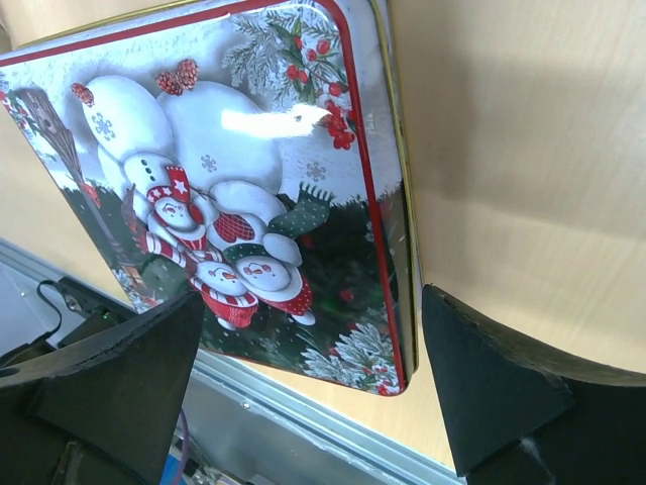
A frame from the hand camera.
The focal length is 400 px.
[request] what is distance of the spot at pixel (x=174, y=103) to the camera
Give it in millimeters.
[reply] ~137 millimeters
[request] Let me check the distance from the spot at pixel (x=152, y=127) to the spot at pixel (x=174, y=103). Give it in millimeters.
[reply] ~18 millimeters
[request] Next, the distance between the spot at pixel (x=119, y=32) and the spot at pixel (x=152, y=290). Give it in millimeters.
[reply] ~142 millimeters
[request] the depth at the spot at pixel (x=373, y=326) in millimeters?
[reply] ~167 millimeters
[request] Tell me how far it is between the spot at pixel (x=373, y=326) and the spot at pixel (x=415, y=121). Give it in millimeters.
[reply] ~89 millimeters
